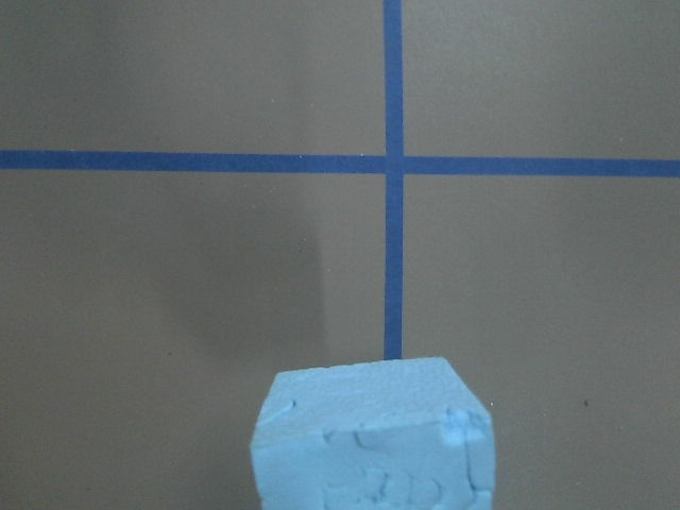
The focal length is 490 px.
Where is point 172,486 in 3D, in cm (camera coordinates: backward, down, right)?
(-26.3, 12.2, -8.9)

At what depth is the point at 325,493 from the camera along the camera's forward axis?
0.426 ft

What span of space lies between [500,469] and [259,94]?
0.800ft

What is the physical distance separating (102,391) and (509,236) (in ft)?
0.765

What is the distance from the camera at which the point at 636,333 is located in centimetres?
27.8

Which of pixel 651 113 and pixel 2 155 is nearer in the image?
pixel 2 155

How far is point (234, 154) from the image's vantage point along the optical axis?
26.0 centimetres

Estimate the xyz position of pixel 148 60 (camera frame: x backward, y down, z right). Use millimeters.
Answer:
(-256, -102, -100)

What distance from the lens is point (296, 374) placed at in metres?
0.173

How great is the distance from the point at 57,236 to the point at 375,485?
211 millimetres

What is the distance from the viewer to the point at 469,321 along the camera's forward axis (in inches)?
10.68

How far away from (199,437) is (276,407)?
0.138m

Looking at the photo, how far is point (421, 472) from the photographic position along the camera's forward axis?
0.431ft

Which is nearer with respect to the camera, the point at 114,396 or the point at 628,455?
the point at 114,396

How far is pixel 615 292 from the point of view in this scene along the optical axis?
0.276 metres

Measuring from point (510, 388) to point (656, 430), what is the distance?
90 millimetres

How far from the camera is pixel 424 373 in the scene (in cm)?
16.2

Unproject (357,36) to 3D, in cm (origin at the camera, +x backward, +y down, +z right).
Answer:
(-26.2, -11.7, 0.9)

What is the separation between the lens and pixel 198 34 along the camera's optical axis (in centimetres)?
25.7

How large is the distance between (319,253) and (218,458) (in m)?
0.123
